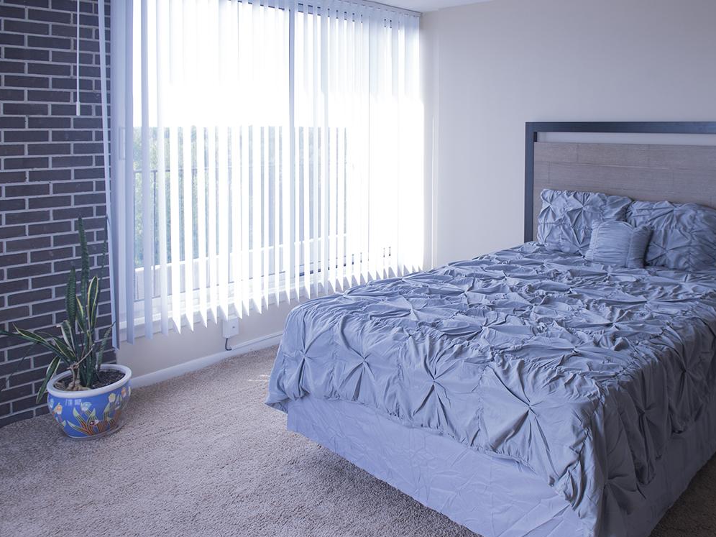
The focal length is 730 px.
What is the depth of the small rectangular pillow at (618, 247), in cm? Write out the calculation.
Edge pixels: (590, 237), (646, 250)
Real size ≈ 30.9 cm
Size in pixels = √((646 - 590)² + (250 - 237)²) = 57 px
Distance = focal length × real size / size in pixels = 730 × 30.9 / 57 = 395.7 cm
